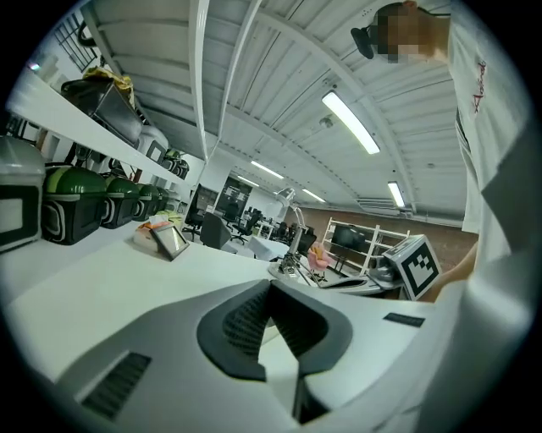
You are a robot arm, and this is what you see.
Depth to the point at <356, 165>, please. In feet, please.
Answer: Around 8.3ft.
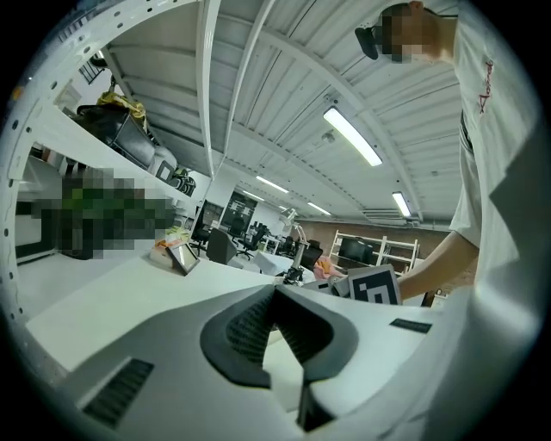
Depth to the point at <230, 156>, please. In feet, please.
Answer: Around 13.0ft.
